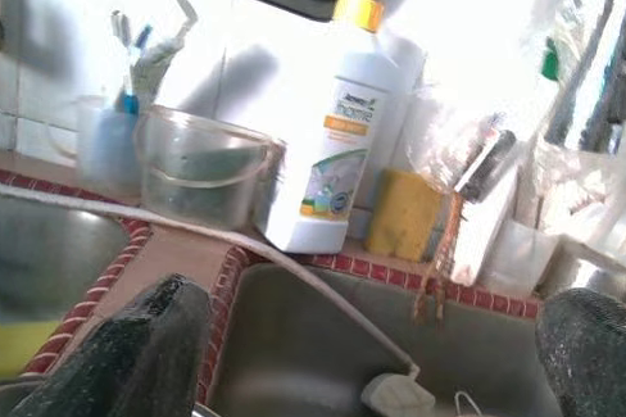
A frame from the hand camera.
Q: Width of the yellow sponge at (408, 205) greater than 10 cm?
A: No.
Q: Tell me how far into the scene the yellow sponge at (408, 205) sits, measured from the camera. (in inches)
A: Close to 21.4 in.
